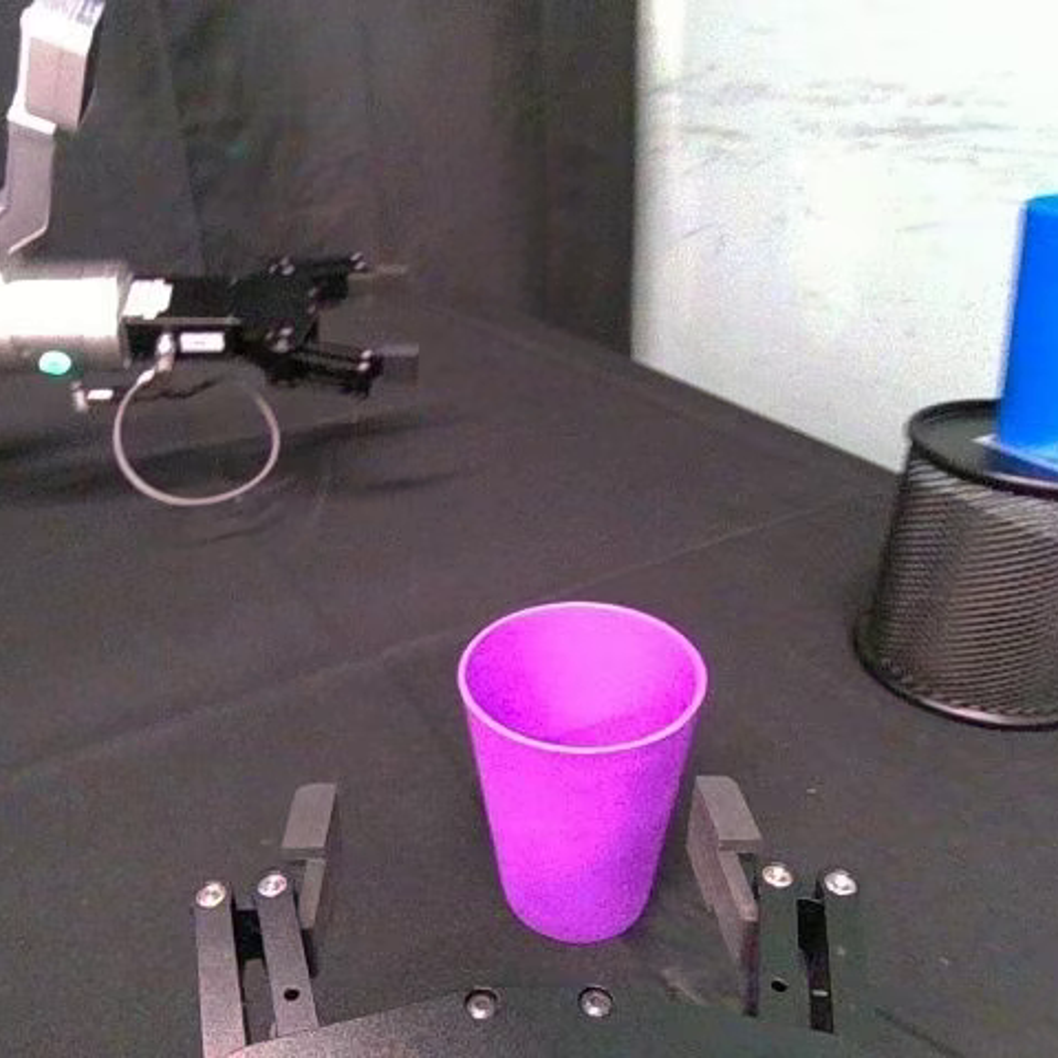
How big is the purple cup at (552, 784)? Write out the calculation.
Actual size ~ 9.3 cm
Opposite edges: (517, 912), (602, 604)
Size in pixels = sqrt((602 - 517)**2 + (912 - 604)**2) = 320 px
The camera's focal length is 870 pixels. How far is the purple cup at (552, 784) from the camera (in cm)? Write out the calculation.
Depth = focal length * actual size / size in pixels = 870 * 9.3 / 320 = 25.3 cm
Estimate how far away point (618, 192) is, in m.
1.029
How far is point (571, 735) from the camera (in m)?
0.276
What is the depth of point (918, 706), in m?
0.332
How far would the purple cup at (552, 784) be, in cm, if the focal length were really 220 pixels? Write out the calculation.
Depth = focal length * actual size / size in pixels = 220 * 9.3 / 320 = 6.4 cm
